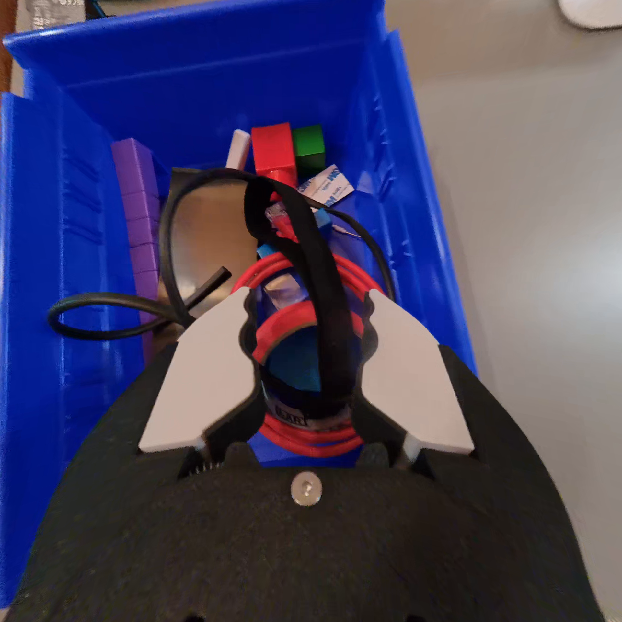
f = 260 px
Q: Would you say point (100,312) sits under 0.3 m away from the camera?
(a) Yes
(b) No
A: (a) Yes
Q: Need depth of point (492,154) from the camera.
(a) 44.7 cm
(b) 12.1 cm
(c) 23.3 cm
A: (c) 23.3 cm
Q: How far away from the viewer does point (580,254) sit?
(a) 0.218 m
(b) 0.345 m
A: (a) 0.218 m
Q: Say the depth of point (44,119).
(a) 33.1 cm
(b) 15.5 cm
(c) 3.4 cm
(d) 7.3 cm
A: (b) 15.5 cm
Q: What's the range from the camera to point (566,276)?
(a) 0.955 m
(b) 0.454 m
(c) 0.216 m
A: (c) 0.216 m
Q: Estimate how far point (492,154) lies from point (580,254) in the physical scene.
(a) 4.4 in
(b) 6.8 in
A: (a) 4.4 in
